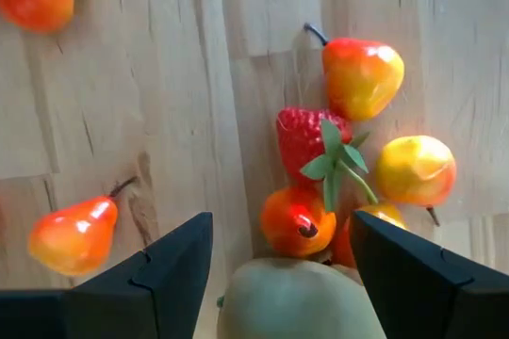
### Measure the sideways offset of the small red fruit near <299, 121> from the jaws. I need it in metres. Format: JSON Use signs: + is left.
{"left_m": -0.006}

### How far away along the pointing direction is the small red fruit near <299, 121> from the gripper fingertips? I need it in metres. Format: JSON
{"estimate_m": 0.024}

